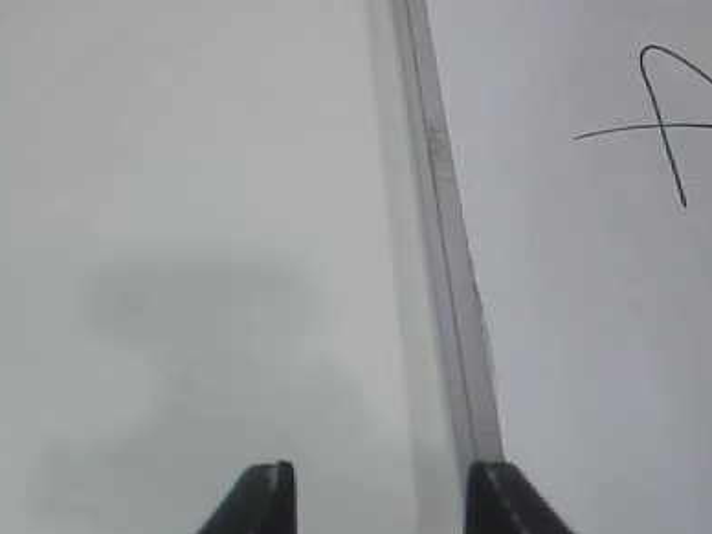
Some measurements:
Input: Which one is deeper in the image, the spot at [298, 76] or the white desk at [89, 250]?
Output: spot at [298, 76]
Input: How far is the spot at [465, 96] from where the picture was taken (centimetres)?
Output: 43.3
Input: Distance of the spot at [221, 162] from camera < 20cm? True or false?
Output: False
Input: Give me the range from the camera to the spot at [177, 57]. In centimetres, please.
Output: 47.5
